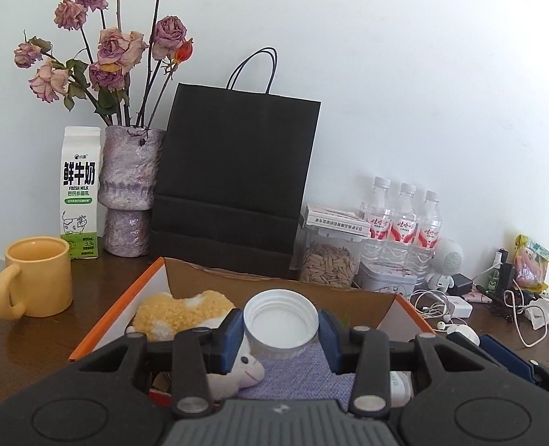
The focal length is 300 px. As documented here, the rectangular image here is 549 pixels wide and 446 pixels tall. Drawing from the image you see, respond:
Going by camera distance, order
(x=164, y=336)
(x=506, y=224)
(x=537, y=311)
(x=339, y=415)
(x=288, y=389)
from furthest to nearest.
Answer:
(x=506, y=224) > (x=537, y=311) > (x=164, y=336) > (x=288, y=389) > (x=339, y=415)

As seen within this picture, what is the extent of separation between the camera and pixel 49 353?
0.230 metres

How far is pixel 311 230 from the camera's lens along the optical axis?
0.506 metres

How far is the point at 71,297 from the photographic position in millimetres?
333

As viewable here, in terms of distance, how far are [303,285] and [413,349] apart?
0.972 ft

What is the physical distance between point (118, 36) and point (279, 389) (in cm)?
49.0

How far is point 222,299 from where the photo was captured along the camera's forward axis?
28.0 centimetres

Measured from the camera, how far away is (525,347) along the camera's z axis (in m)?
0.394

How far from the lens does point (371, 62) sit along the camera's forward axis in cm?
56.2

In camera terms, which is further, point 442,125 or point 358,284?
point 442,125

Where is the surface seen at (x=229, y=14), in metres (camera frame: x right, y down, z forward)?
(-0.098, -0.452, 0.535)

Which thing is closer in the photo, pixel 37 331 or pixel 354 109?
pixel 37 331

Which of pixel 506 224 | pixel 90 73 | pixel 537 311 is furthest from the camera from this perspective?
pixel 506 224

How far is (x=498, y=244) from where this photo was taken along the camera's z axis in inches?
25.57

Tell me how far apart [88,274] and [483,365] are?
20.31 inches

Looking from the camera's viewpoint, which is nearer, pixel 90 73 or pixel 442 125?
pixel 90 73

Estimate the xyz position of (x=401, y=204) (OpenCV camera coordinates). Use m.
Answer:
(0.265, -0.042, 0.594)

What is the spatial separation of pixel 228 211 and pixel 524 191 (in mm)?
779

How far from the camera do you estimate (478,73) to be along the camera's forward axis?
0.561m

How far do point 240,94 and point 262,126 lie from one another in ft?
0.232

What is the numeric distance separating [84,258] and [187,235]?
8.01 inches

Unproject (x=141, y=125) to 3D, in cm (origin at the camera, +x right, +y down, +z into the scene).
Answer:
(-23.2, -17.3, 47.3)

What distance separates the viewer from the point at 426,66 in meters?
0.562
